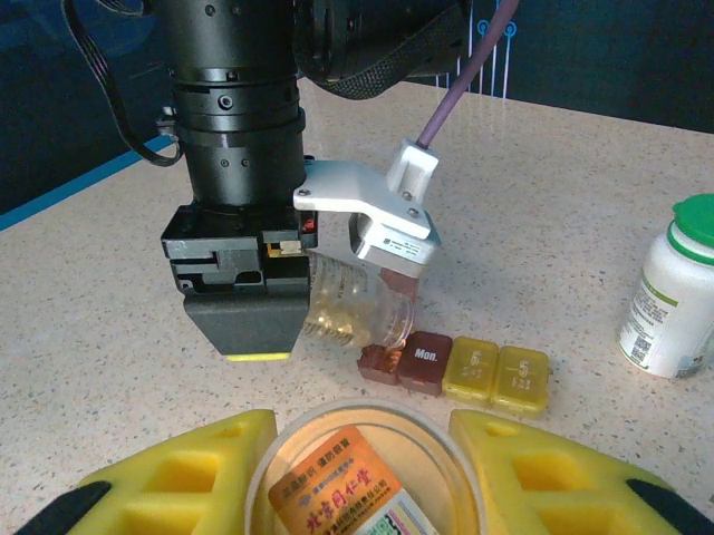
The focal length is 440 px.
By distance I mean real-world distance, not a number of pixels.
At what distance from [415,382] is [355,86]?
178 millimetres

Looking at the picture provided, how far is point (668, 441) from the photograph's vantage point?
0.241 metres

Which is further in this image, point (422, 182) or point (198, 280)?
point (422, 182)

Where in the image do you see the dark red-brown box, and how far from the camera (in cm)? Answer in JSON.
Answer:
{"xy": [379, 365], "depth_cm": 28.6}

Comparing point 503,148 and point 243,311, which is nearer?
point 243,311

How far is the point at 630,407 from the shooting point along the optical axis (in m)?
0.259

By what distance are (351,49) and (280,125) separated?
0.145ft

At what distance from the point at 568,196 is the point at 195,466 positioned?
42.2 centimetres

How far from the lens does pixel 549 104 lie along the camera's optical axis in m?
0.551

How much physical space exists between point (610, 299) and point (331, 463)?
1.018 ft

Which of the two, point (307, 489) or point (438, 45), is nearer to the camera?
point (307, 489)

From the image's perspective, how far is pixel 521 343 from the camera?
0.996 feet

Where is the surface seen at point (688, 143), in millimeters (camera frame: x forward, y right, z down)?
(443, 339, -132)

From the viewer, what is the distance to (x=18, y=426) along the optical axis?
32.1 cm

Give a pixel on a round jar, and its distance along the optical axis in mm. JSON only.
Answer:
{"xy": [335, 490], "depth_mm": 71}

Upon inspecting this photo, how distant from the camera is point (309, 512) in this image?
69 mm

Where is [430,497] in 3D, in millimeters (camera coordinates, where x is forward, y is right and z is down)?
(71, 12, 37)

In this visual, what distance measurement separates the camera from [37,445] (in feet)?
1.005

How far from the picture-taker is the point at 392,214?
0.209m
